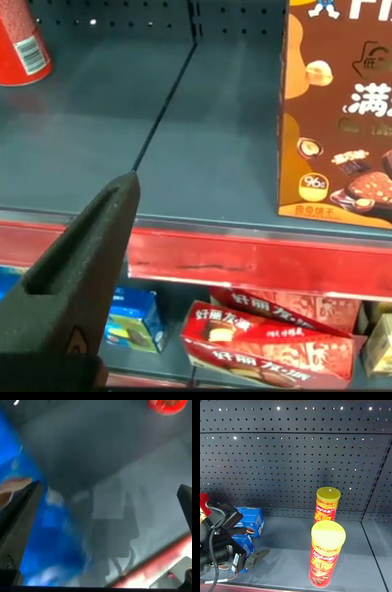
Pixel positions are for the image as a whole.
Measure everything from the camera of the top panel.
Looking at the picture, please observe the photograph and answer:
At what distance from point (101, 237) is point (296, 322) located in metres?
0.49

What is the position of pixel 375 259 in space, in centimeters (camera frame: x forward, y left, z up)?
(23.0, -12.2, -4.3)

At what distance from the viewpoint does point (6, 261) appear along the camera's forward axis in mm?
320

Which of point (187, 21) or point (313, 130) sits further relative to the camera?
point (187, 21)

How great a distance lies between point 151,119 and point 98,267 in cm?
28.0

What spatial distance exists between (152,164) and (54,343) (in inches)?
9.74

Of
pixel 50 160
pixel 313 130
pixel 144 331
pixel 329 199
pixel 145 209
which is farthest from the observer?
pixel 144 331

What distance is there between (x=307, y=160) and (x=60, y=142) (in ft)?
0.77

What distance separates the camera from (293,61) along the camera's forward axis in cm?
16.7

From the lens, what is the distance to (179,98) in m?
0.38

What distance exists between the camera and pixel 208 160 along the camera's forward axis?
0.31 meters

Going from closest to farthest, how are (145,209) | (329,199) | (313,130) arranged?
(313,130), (329,199), (145,209)

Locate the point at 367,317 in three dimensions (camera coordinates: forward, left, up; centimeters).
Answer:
(51.9, -26.3, -18.6)

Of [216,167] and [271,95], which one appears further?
[271,95]

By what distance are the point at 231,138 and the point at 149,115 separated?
0.09 metres

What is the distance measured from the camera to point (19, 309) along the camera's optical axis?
0.08 meters

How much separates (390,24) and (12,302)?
0.532 ft

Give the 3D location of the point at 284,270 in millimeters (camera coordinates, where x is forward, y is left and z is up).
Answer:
(252, -63, -53)

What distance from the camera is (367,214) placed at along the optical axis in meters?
0.23

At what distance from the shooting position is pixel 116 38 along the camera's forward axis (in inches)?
19.17

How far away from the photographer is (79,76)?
0.43 metres

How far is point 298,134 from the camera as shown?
0.649ft

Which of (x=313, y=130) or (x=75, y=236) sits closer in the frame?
(x=75, y=236)
